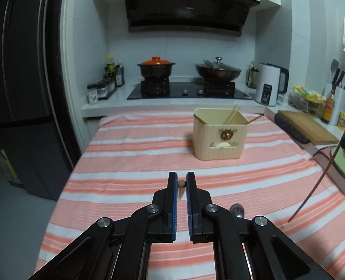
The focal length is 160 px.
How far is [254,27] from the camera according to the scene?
101.5 centimetres

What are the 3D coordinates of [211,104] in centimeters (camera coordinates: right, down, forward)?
(20.1, -18.1, 78.3)

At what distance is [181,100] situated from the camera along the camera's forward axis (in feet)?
2.692

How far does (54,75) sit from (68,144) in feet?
1.316

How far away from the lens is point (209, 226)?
66 mm

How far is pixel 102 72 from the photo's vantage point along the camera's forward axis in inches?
40.16

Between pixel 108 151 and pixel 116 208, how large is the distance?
24.6 cm

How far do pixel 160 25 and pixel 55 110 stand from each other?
913 millimetres

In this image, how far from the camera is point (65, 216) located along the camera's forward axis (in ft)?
0.973

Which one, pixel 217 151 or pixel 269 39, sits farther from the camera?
pixel 269 39

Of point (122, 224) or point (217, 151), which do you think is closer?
point (122, 224)

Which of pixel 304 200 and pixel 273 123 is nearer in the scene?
pixel 304 200

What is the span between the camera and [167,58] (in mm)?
1174

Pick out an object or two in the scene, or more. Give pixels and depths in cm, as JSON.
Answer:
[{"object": "striped tablecloth", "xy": [130, 156], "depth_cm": 50.6}]

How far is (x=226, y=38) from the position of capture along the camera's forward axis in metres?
1.083

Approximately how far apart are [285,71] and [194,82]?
717 mm

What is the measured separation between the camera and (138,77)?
124.5 cm

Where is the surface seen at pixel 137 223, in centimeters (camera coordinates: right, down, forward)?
(-1.6, 3.7, 6.3)
